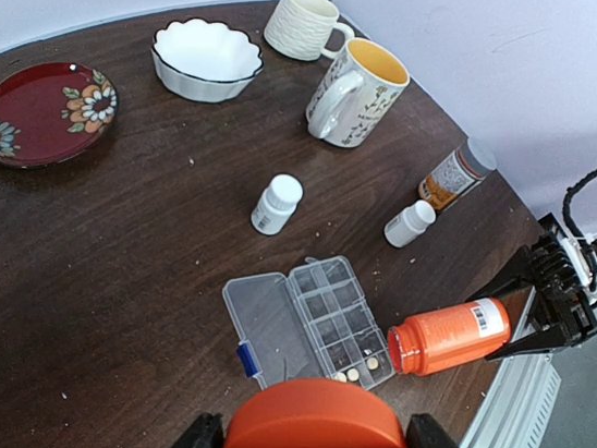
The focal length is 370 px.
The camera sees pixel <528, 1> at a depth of 19.7 inches.
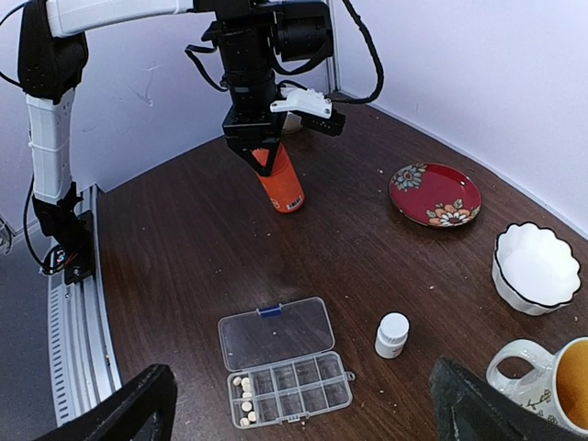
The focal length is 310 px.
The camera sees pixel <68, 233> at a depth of 18.4 inches.
